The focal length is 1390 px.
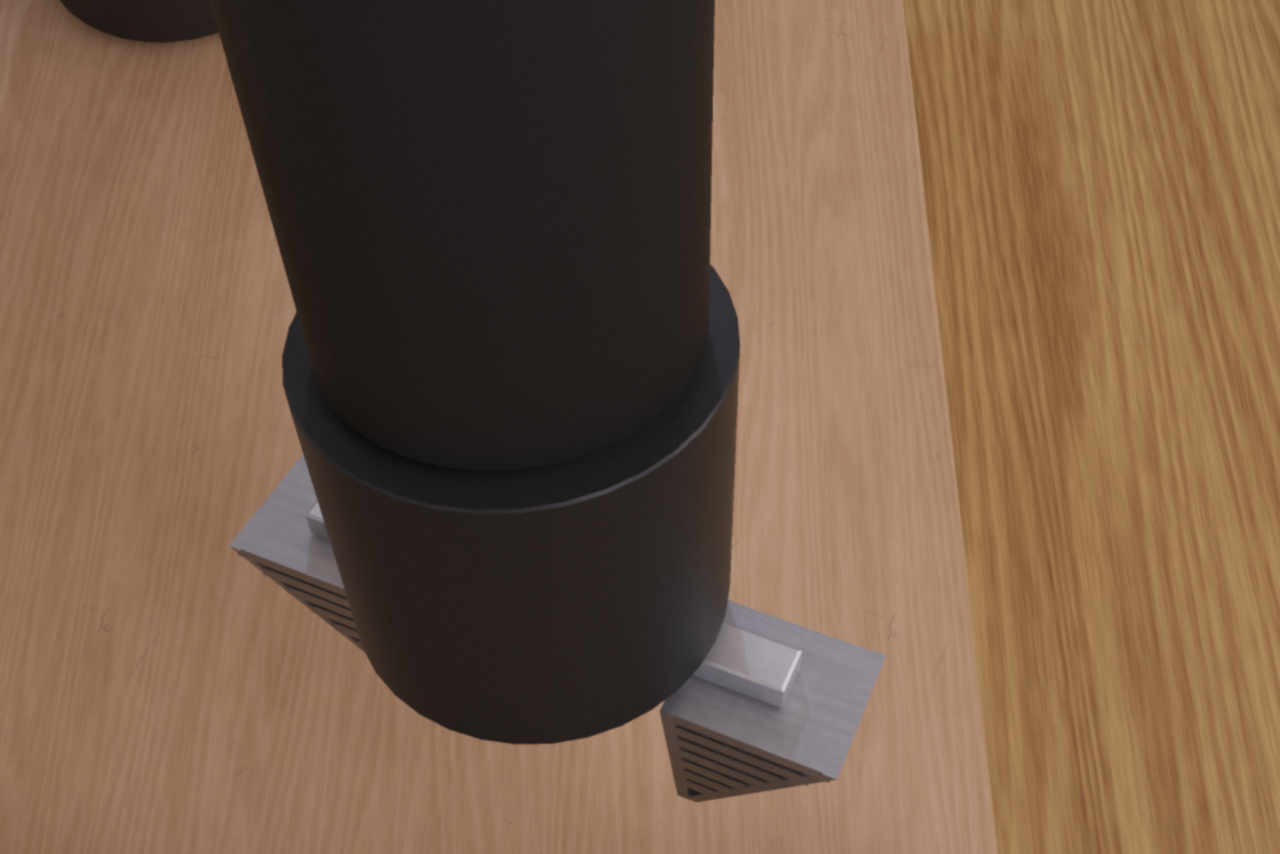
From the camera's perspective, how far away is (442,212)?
153mm

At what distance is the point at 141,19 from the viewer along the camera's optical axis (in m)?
0.558

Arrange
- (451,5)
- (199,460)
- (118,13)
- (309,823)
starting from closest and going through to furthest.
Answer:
1. (451,5)
2. (309,823)
3. (199,460)
4. (118,13)

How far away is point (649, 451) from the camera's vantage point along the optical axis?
191 millimetres

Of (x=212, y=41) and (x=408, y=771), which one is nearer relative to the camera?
(x=408, y=771)

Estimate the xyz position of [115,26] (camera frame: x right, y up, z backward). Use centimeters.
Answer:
(-21.3, 16.3, -56.5)

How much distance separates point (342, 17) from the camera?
137 mm

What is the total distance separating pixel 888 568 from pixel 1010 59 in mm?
1166

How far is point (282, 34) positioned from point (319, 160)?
15 mm

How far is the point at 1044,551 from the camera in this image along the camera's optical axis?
4.106 ft

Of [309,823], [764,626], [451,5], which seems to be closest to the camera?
[451,5]

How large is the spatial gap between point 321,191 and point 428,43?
2.7 centimetres

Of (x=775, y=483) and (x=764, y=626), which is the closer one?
(x=764, y=626)

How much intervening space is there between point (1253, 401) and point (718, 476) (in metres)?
1.256

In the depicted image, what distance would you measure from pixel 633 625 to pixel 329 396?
58mm

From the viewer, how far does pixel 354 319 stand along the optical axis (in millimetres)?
171

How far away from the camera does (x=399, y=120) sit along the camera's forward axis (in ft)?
0.474

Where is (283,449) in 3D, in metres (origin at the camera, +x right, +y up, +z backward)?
(-0.126, -0.008, -0.494)

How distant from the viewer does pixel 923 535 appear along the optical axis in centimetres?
48.5

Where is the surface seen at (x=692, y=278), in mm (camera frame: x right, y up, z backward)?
(7, 19, -182)

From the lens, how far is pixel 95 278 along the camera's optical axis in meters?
0.523

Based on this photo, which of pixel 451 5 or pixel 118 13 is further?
pixel 118 13
